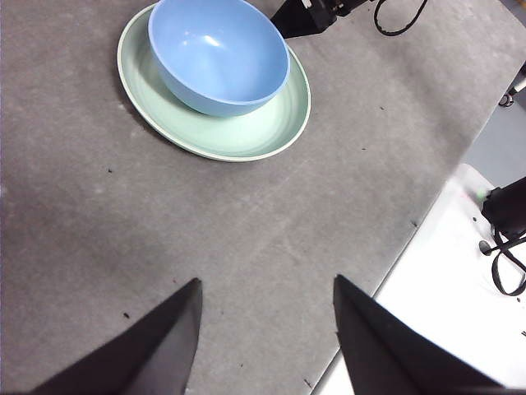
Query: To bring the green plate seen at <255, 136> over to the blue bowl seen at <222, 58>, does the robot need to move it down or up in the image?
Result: up
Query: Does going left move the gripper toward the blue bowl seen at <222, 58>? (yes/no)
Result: yes
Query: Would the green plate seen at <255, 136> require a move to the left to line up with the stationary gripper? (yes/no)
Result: no
